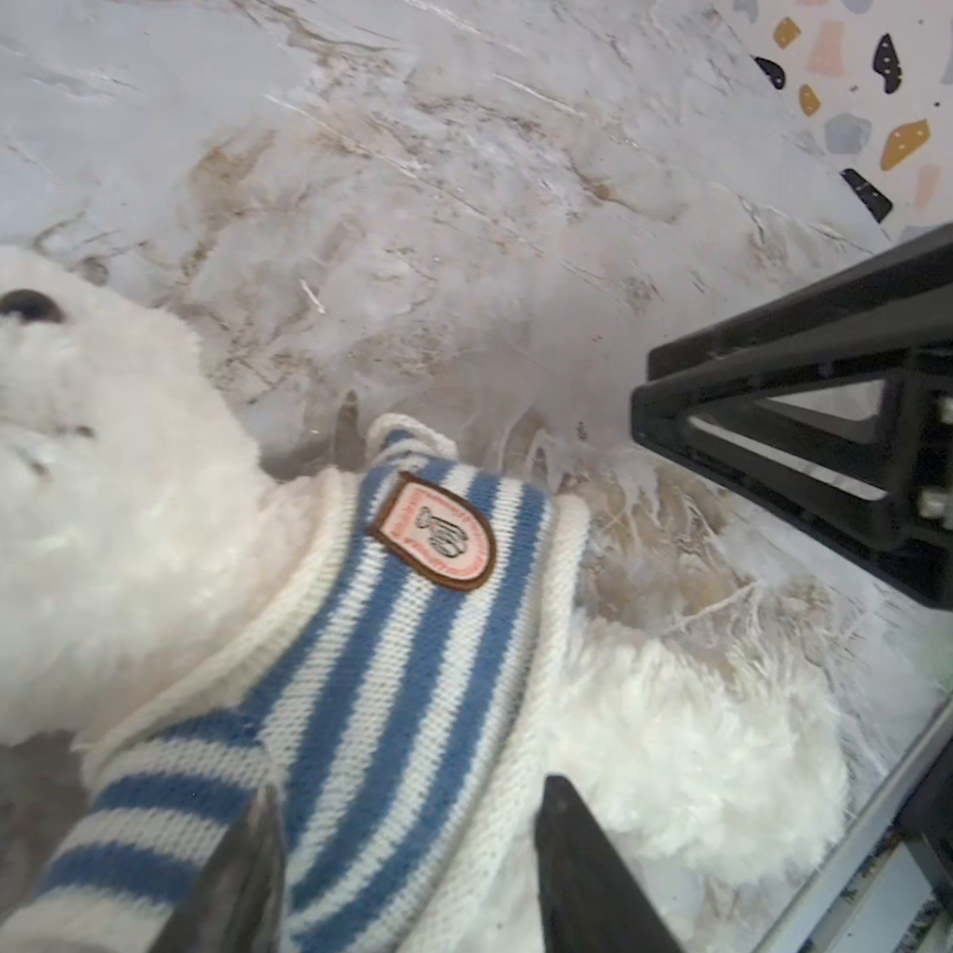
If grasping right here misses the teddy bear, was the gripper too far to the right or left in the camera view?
Right.

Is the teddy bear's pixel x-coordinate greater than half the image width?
No.

